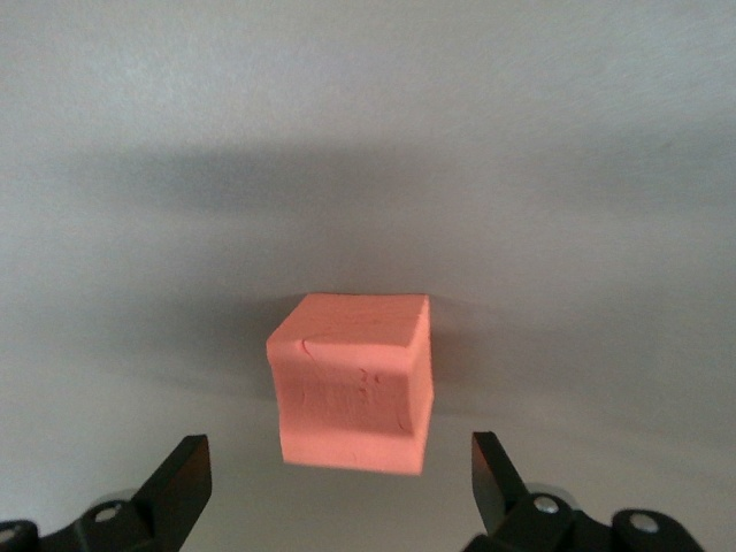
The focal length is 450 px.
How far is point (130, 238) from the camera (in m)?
0.244
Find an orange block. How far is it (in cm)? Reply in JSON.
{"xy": [353, 383], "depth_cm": 16.9}
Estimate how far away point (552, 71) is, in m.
0.179
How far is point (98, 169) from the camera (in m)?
0.234
